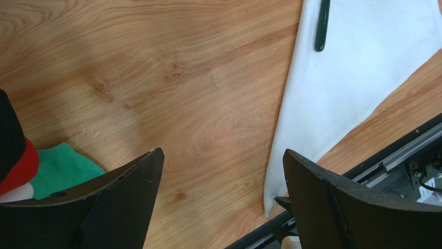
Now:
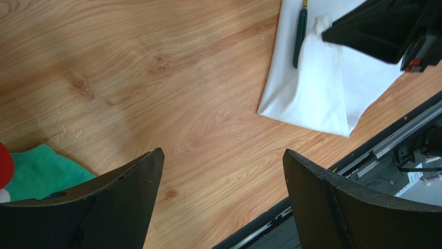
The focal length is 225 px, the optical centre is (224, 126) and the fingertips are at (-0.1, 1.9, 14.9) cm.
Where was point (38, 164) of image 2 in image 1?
[58, 161]
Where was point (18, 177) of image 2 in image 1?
[40, 173]
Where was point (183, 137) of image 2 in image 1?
[194, 141]
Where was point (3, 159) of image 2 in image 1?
[30, 155]
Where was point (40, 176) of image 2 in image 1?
[60, 173]
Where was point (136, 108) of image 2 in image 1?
[151, 112]
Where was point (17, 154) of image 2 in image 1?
[41, 150]
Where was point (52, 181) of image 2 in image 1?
[70, 178]
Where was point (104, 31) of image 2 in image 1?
[125, 39]
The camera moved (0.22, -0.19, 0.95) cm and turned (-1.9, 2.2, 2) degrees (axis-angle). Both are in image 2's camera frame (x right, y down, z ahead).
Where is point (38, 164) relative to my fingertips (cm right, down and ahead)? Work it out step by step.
Match in image 1: (58, 161)
Lens distortion: small
Without the rotation = (58, 161) rotated by (1.9, -2.2, -2) degrees = (46, 160)
Disparity in x = 46 - 38 = 8 px, too small to triangulate
Depth by eye: about 23.3 cm
Right of the camera: about -19.6 cm
Down from the camera: about 3.9 cm
From the fingertips = (right, down, depth) - fingertips = (-19.6, 3.9, 23.3) - (-0.1, 1.9, 14.9) = (-19.5, 2.0, 8.4) cm
Between the fingers? no
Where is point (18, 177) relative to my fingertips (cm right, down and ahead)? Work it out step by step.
Match in image 1: (40, 173)
Lens distortion: small
Without the rotation = (40, 173) rotated by (1.9, -2.2, -2) degrees = (28, 173)
Disparity in x = 28 - 18 = 10 px
Pixels from centre = 28 - 224 = -196 px
Depth = (focal length * move right - pixels from centre * move ahead) / disparity = (225 * 0.22 - (-196) * 0.95) / 10 = (49.5 - (-186.2)) / 10 = 235.7 / 10 = 23.6 cm
Right of the camera: about -21.8 cm
Down from the camera: about 5.4 cm
From the fingertips = (right, down, depth) - fingertips = (-21.8, 5.4, 23.6) - (-0.1, 1.9, 14.9) = (-21.7, 3.5, 8.7) cm
Between the fingers? no
